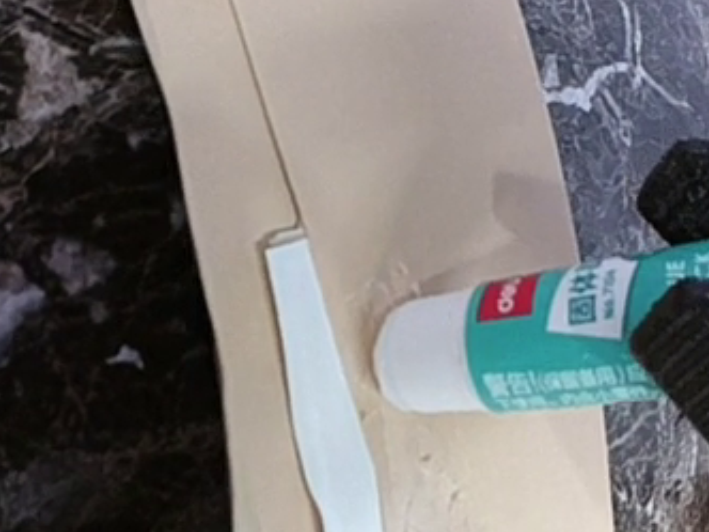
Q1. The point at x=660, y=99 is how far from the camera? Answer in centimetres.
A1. Roughly 24.2 centimetres from the viewpoint.

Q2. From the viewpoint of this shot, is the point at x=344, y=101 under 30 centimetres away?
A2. yes

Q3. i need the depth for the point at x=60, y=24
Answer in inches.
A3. Looks like 4.1 inches.

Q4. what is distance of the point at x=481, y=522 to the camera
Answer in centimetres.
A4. 15.5 centimetres from the camera.

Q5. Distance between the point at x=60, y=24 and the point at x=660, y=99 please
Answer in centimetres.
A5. They're about 20.9 centimetres apart.

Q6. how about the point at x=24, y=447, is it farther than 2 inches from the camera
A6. yes

